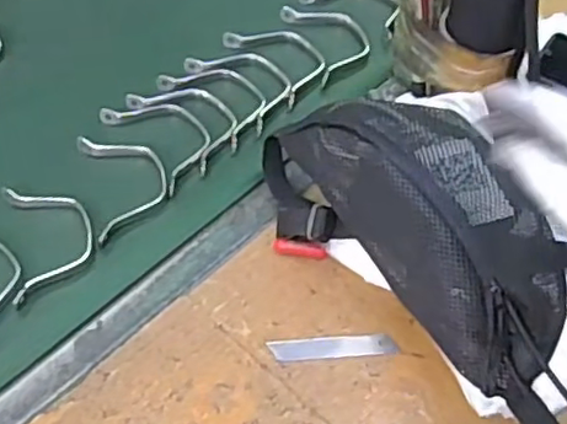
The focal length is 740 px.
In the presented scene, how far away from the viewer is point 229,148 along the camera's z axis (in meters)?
0.715

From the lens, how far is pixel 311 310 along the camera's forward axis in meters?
0.623

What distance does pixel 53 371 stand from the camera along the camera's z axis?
0.584 metres

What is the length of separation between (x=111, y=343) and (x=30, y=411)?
80mm

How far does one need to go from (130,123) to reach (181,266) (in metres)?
0.176

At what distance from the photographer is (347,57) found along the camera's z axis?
79.8 cm

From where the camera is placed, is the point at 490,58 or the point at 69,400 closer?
the point at 69,400

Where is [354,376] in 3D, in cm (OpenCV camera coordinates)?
(5.7, 13.1, 58.6)

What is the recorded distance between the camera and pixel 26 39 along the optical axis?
0.818 meters

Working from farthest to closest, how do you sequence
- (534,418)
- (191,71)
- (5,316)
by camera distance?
(191,71) > (5,316) > (534,418)

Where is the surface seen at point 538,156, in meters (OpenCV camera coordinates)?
(0.145, -0.032, 0.423)

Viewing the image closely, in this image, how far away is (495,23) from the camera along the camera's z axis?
0.641 meters

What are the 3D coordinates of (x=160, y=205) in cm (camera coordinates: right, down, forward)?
(-11.3, -0.6, 67.9)

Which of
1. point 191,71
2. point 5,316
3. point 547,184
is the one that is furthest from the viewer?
point 191,71

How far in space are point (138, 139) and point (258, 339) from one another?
245mm

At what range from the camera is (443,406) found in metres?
0.573

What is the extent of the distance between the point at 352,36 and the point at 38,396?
49.5cm

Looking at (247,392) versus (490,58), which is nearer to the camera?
(247,392)

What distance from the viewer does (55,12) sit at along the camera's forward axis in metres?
0.849

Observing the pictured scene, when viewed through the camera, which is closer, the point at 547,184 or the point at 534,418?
the point at 547,184

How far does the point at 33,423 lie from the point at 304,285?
242 mm

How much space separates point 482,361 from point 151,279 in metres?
0.282

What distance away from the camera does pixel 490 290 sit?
533 mm
